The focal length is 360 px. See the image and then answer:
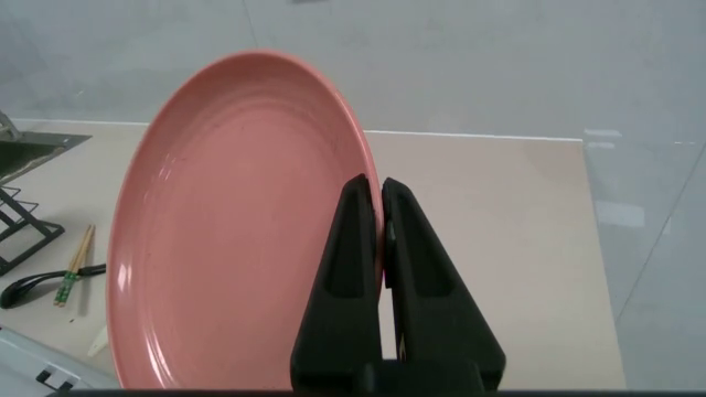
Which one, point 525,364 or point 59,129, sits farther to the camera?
point 59,129

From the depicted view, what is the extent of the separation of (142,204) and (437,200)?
433mm

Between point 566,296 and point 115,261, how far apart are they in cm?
41.4

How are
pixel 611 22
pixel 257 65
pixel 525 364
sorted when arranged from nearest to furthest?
pixel 257 65
pixel 525 364
pixel 611 22

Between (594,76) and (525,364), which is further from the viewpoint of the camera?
(594,76)

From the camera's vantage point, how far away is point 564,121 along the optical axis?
61.0cm

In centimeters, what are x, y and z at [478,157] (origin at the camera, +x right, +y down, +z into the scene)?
(21.9, -7.0, 61.9)

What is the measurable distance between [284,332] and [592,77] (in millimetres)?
622

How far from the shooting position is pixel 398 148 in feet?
2.253

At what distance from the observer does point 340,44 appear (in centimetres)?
68.8

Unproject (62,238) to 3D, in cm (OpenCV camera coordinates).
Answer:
(-51.7, 7.4, 64.3)

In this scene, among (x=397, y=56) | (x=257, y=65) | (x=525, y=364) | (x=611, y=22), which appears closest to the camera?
(x=257, y=65)

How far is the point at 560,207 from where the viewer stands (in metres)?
0.491

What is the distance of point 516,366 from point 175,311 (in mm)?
307

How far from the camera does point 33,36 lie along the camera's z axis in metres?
1.032

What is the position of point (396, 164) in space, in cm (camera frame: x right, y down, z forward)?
(8.2, -5.9, 64.2)

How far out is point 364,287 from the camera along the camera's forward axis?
0.273ft

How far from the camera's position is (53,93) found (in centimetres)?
115.3

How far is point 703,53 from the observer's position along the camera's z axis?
19.22 inches

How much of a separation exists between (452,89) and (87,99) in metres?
1.104

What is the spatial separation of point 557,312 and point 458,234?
15.0cm

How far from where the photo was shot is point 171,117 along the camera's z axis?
17.5 centimetres
